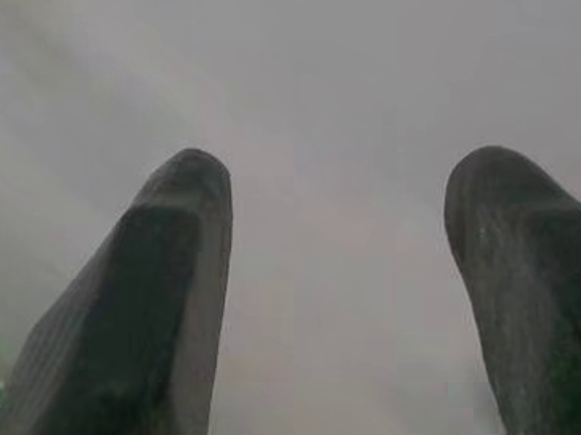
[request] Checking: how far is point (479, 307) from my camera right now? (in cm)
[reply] I'd estimate 9.5 cm.
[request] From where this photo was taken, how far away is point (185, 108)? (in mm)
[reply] 215 mm from the camera.
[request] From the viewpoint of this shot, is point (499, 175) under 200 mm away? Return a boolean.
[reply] true
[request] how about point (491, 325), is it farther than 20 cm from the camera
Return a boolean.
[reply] false
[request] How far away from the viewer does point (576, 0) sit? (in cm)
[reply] Depth: 11.9 cm.
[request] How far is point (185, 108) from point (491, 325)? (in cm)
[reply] It comes to 15.0 cm.
